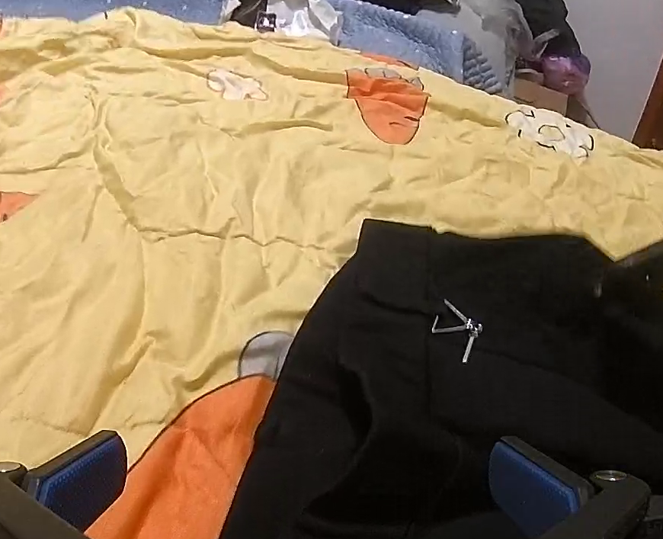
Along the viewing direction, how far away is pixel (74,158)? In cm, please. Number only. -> 37.3
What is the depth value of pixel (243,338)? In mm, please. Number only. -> 255
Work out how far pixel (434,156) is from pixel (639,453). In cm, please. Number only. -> 30.5
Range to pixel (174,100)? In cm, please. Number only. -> 46.7
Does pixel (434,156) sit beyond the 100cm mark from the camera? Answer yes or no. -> no
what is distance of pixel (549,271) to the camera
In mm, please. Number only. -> 288
